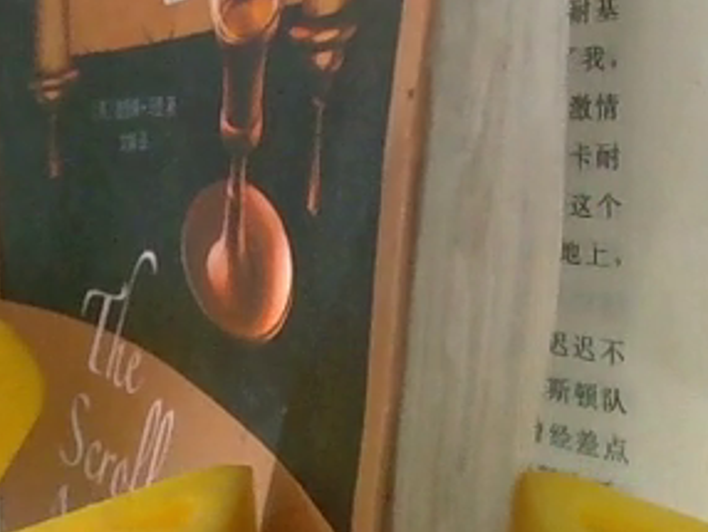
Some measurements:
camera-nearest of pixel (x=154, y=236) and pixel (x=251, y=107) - pixel (x=251, y=107)
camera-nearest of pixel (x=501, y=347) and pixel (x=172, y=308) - pixel (x=501, y=347)
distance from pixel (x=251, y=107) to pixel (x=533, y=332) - 4.2 centimeters
